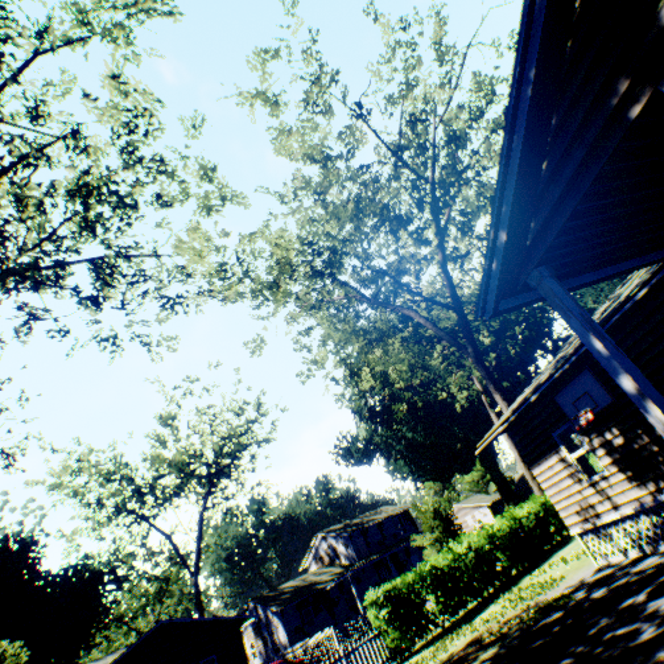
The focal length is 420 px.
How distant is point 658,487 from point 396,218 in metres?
15.9

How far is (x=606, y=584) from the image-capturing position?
1024 centimetres

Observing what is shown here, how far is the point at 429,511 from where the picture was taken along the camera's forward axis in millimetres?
24065

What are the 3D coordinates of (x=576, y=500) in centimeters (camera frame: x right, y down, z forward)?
(746, 508, 1259)

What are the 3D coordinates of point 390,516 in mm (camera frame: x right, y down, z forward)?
(7285, 21928, 52006)

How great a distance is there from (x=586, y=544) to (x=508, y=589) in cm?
540

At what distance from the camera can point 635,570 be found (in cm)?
990

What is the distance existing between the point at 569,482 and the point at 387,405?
3600 centimetres

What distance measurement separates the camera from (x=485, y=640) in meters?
11.7

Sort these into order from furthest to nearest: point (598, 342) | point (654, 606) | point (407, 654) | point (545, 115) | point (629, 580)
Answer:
1. point (407, 654)
2. point (629, 580)
3. point (654, 606)
4. point (598, 342)
5. point (545, 115)

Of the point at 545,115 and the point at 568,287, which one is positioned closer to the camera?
the point at 545,115

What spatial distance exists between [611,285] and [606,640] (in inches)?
1970

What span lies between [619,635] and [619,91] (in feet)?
27.4

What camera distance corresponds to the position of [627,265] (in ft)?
20.1

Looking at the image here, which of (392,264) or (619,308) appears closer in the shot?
(619,308)

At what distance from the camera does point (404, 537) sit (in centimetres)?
5261

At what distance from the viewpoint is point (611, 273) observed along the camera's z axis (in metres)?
5.99

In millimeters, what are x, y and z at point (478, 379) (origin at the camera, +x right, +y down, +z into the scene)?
(11730, 3648, 32838)

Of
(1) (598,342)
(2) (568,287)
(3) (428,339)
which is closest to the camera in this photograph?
(1) (598,342)

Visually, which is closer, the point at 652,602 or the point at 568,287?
the point at 568,287

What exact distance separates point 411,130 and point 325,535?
158 feet

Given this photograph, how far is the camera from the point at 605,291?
49.0 metres

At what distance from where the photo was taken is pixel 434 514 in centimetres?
2399
